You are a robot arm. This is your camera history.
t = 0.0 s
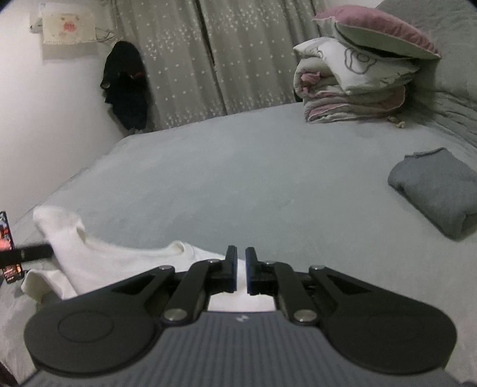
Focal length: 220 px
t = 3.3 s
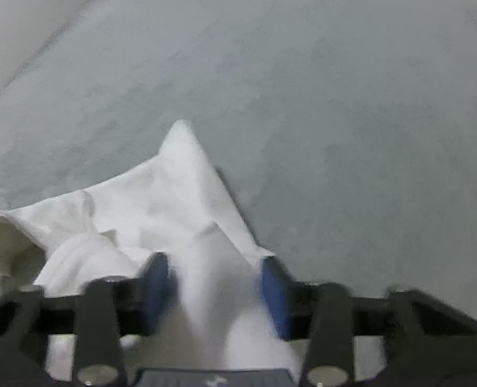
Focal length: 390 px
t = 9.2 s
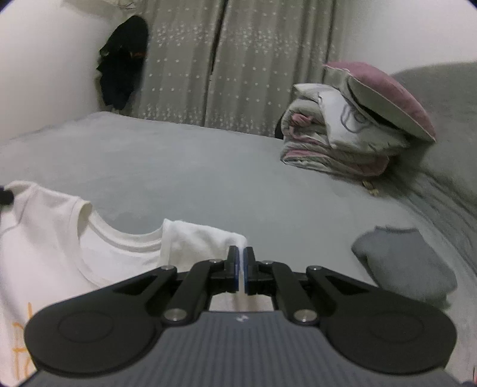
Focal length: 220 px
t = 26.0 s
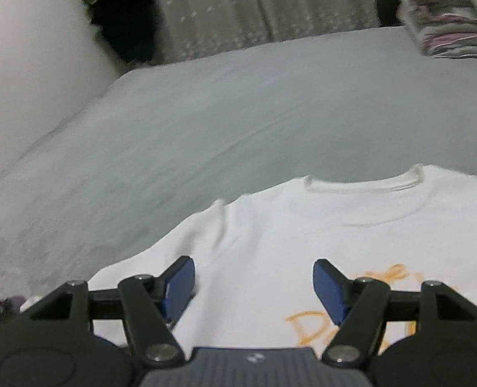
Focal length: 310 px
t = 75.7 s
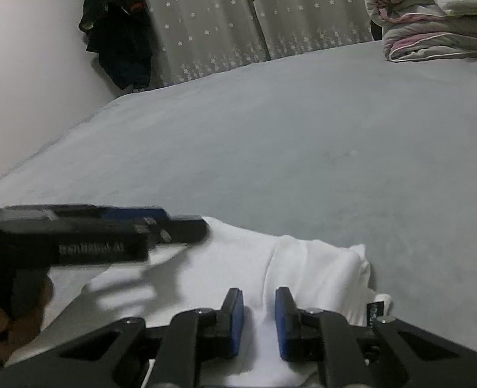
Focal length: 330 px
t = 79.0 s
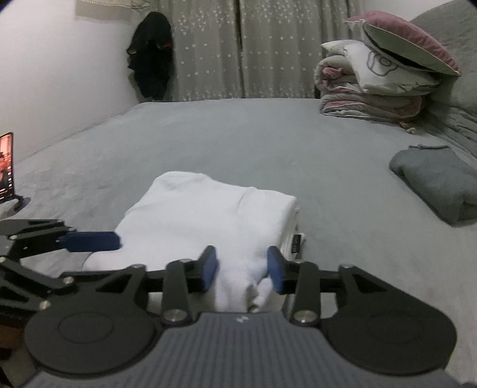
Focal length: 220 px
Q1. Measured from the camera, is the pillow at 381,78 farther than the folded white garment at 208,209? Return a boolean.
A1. true

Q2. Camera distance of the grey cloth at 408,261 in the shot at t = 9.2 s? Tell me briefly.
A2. Somewhere near 0.269 m.

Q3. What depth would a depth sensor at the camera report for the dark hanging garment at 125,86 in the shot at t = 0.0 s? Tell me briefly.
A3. 1.987 m, roughly.

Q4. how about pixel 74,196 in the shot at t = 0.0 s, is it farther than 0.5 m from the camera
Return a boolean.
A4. true

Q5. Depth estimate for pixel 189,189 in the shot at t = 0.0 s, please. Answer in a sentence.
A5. Pixel 189,189 in the shot at t = 0.0 s sits about 0.532 m away.

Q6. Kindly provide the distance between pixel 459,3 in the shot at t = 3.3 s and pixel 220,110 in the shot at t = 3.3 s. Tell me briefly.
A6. Close to 0.260 m.

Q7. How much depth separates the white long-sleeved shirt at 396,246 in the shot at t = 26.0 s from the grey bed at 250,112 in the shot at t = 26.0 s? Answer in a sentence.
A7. It's 0.373 m deeper.

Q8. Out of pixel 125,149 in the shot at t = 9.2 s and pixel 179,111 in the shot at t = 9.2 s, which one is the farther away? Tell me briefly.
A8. Looks like pixel 179,111 in the shot at t = 9.2 s.

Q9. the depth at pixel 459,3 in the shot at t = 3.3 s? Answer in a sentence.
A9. It's 0.299 m away.

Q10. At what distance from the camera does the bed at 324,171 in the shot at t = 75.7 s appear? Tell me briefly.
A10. Estimated at 0.309 m.

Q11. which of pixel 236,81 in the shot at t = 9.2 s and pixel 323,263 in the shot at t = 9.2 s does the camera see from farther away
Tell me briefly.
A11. Farther: pixel 236,81 in the shot at t = 9.2 s

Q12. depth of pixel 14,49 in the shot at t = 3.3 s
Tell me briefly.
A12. Roughly 1.744 m.

